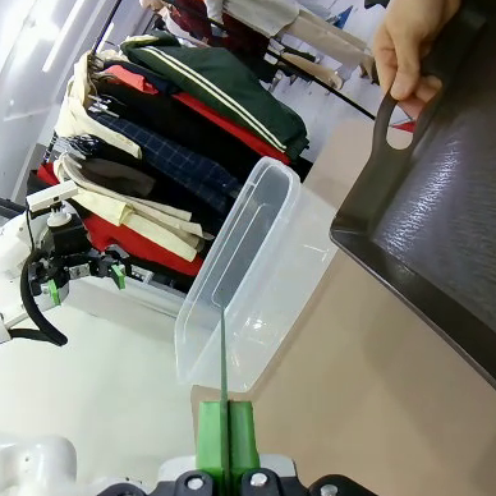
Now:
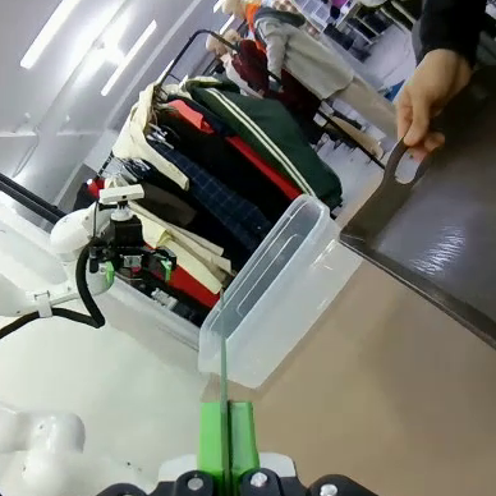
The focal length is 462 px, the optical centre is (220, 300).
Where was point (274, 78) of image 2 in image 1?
[215, 24]
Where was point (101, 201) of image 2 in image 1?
[32, 208]
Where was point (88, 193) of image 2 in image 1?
[40, 179]
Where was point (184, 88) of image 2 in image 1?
[121, 52]
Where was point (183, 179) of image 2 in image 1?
[134, 148]
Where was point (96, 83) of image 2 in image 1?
[35, 61]
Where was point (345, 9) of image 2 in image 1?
out of view
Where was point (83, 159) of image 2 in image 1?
[37, 138]
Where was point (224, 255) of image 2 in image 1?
[192, 219]
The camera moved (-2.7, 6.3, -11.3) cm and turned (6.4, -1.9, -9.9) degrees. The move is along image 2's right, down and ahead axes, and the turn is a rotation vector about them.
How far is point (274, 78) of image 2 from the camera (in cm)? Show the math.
Match in image 1: (215, 24)
Lens distortion: too large to triangulate
Estimated depth ≈ 283.7 cm
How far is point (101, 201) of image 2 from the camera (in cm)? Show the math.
Match in image 1: (32, 208)
Lens distortion: too large to triangulate
Estimated depth ≈ 76.9 cm
